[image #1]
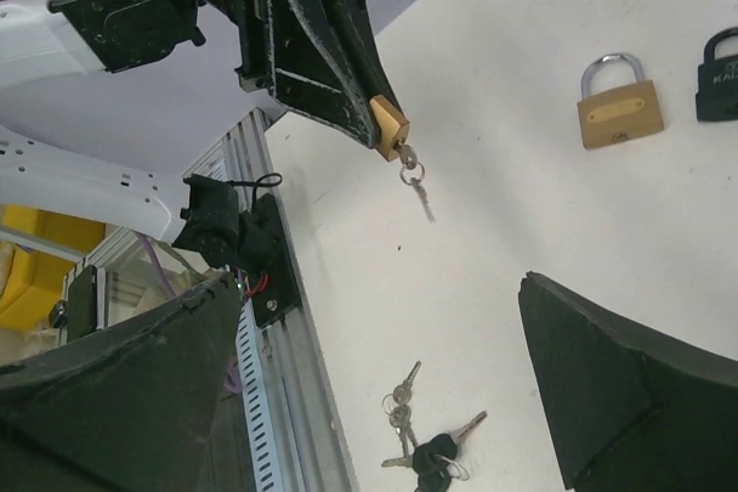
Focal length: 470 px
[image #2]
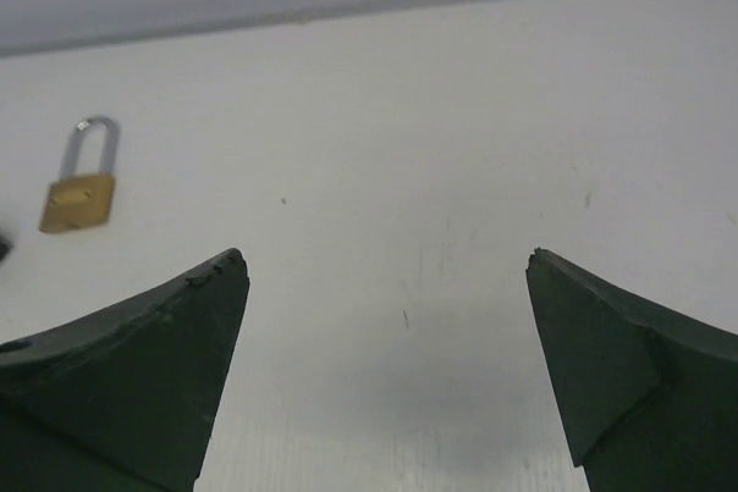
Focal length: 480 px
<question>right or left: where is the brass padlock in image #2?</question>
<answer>Left.</answer>
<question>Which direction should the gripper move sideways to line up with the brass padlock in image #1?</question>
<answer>Right.</answer>
